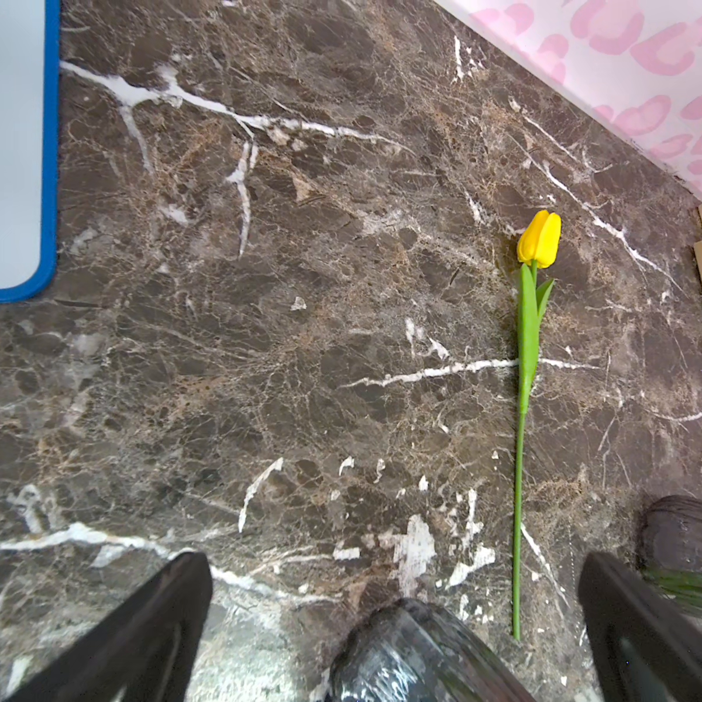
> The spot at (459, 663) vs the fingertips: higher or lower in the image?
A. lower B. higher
A. lower
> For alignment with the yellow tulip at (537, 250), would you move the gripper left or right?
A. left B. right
B. right
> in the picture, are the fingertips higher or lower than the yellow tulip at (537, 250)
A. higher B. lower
B. lower
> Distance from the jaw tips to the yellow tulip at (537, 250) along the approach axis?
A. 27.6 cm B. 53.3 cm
A. 27.6 cm
